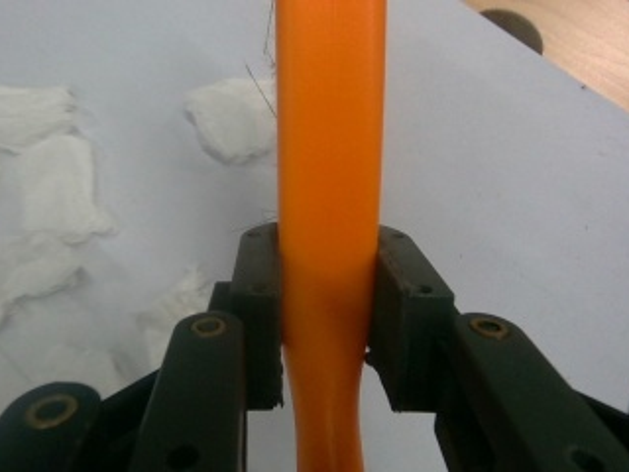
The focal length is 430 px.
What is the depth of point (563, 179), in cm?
21.5
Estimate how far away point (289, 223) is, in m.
0.09
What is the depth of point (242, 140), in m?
0.21
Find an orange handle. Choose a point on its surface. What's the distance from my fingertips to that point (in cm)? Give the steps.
Where the fingertips would meet: at (318, 260), depth ~ 11.2 cm
Orange handle: at (329, 30), depth ~ 8.0 cm
Ahead = object depth - fingertip depth = 8.0 - 11.2 = -3.2 cm
Right of the fingertips ~ 0.0 cm
Down from the fingertips ~ -4.5 cm
Straight-line distance = sqrt(ahead**2 + right**2 + down**2) = sqrt((-3.2)**2 + 0.0**2 + (-4.5)**2) = 5.5 cm
